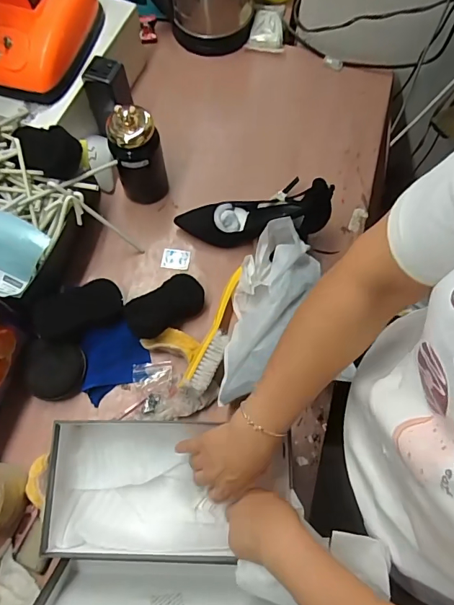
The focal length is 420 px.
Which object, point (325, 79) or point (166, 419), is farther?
point (325, 79)

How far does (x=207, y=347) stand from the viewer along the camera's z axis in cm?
60.2

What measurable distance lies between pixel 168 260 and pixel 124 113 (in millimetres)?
222

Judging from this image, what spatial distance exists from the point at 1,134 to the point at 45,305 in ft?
0.880

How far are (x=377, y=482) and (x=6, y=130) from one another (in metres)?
0.683

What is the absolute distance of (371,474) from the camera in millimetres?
420

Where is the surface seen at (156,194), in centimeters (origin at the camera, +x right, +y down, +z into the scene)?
(-12.3, -17.4, 72.6)

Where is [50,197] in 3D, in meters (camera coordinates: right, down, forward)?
(-0.257, -0.144, 0.616)

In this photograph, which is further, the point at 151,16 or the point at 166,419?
the point at 151,16

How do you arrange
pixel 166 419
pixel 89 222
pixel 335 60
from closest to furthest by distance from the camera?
1. pixel 166 419
2. pixel 89 222
3. pixel 335 60

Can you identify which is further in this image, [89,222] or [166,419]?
[89,222]

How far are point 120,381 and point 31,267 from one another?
204 mm

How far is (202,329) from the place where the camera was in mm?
680

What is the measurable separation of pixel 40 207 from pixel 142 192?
0.562ft

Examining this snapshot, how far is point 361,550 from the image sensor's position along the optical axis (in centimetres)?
40.9

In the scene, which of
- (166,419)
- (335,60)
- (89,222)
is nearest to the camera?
(166,419)

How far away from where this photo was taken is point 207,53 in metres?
0.875

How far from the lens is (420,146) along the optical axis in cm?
93.3

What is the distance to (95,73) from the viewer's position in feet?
2.192

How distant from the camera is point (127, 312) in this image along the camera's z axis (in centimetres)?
62.6

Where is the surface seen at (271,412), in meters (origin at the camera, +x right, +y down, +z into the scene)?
(0.044, 0.118, 0.427)

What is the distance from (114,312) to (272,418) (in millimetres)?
308

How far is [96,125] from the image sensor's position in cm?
75.3
